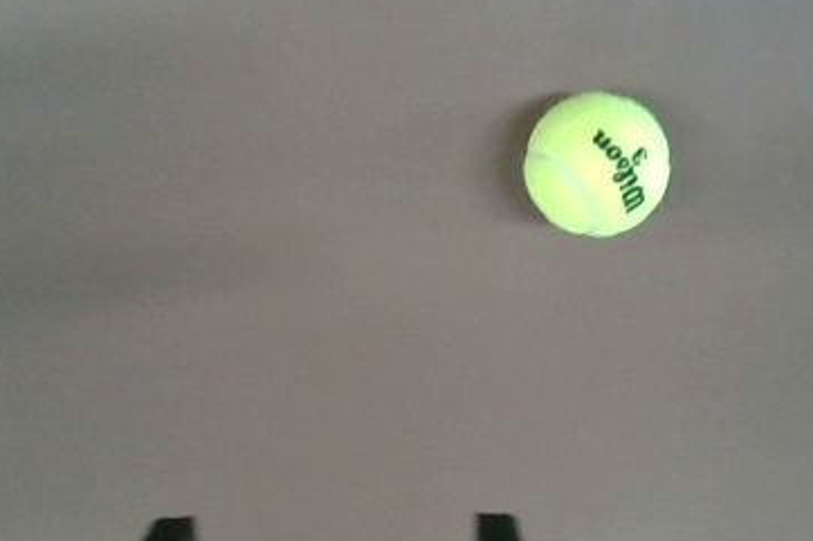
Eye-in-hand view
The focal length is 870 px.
breadth of the ball ... 64mm
